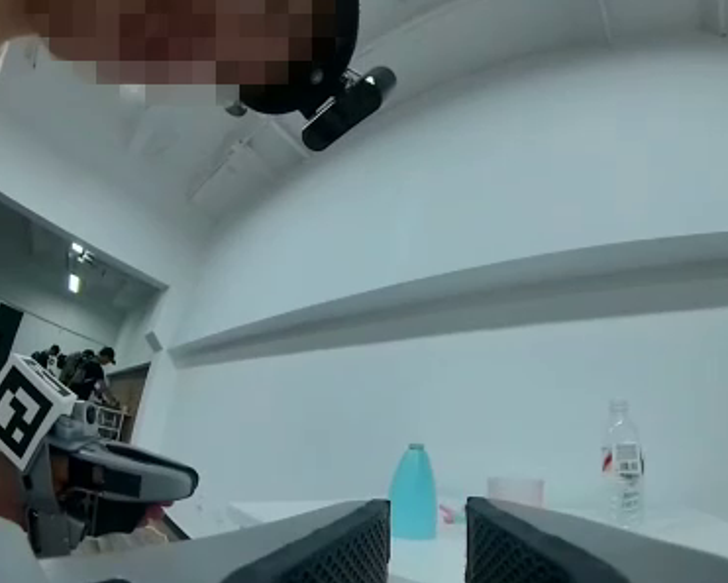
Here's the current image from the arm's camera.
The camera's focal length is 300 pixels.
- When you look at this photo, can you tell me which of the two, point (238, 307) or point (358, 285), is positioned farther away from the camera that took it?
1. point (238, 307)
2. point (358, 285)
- 1
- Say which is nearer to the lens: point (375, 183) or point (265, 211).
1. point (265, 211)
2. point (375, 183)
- 2
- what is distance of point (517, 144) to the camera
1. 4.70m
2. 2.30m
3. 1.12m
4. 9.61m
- 3
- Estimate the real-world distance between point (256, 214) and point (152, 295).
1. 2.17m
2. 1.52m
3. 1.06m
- 1
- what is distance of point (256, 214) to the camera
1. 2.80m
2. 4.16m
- 1
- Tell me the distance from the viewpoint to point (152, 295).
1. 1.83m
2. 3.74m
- 2
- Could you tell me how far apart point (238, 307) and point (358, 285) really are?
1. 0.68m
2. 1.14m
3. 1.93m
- 2
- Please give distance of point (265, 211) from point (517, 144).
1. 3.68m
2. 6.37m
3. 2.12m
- 3
